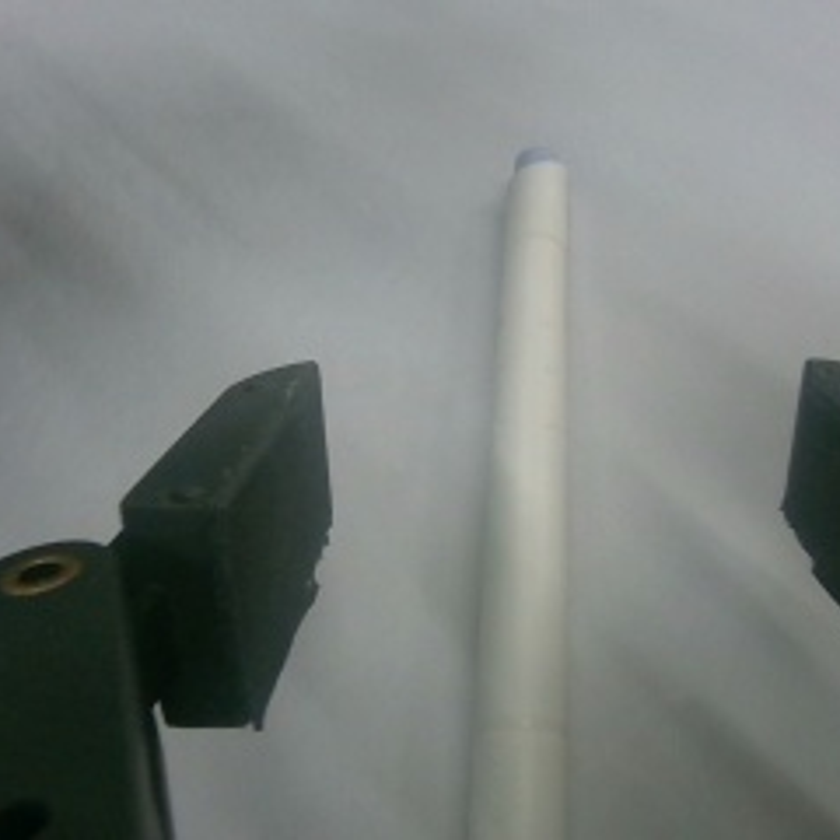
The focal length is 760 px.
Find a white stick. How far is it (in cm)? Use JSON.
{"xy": [526, 652], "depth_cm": 10.9}
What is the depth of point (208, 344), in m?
0.150
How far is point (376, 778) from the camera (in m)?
0.105
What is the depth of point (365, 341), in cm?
14.8
